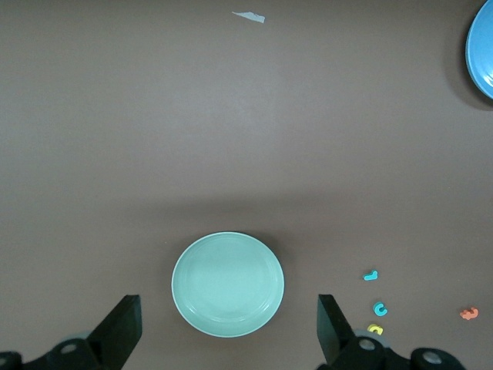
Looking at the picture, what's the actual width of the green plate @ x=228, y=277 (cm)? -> 19.8 cm.
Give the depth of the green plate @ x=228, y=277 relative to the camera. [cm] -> 54.6 cm.
